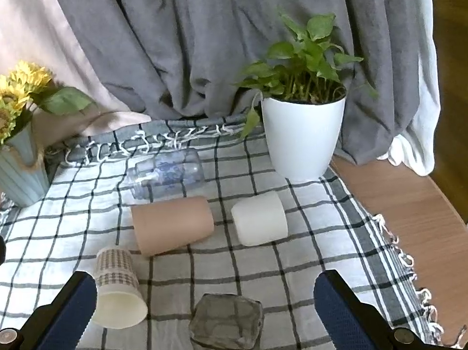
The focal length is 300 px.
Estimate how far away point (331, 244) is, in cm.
38.4
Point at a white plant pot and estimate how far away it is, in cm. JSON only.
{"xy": [301, 133], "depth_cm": 42.4}
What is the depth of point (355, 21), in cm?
38.8
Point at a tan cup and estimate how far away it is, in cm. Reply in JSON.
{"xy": [166, 225], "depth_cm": 38.4}
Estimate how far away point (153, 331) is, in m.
0.326
